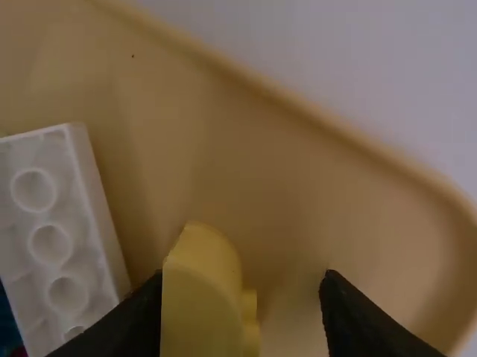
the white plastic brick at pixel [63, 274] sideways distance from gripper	Left by 5 centimeters
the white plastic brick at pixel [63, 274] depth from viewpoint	8 centimeters
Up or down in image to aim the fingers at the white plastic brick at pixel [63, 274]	Up
